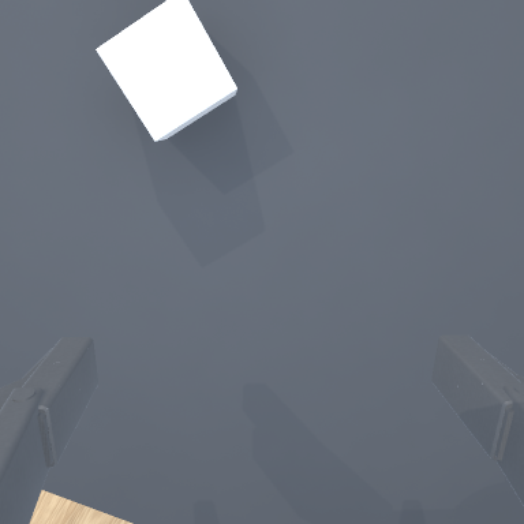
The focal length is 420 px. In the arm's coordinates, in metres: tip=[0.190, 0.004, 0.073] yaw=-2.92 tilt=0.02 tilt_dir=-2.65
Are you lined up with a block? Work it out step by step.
Block: at (168, 68)
Where the gripper would land: (251, 273)
Gap right in the picture ≈ -0.029 m
Gap up in the picture ≈ 0.083 m
Picture right, in the arm's axes = (cos(yaw), sin(yaw)) = (cos(-2.92), sin(-2.92)) = (-0.976, -0.220)
Picture up, in the arm's axes = (-sin(yaw), cos(yaw)) = (0.220, -0.976)
Move = gap right * picture right + gap up * picture up = -0.029 * (-0.976, -0.220) + 0.083 * (0.220, -0.976) = (0.047, -0.075) m
Target = tip + move = (0.190, 0.004) + (0.047, -0.075) = (0.237, -0.071) m
Length of the move = sqrt(0.047^2 + (-0.075)^2) = 0.089 m
Lined up (within 0.02 m)? 0.089 >= 0.02, so no
